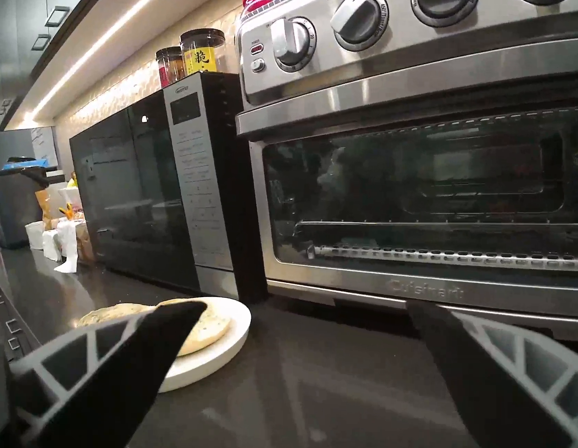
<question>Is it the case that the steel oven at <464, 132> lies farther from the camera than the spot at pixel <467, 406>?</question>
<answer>Yes</answer>
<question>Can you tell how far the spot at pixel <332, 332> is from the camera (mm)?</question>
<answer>359 millimeters</answer>
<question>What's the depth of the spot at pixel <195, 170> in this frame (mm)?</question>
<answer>430 millimeters</answer>
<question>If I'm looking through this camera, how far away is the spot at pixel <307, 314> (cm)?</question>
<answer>40.7 centimeters</answer>
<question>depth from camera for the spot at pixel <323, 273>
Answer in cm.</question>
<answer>34.5 centimeters</answer>
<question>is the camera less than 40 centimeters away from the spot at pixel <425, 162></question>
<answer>Yes</answer>
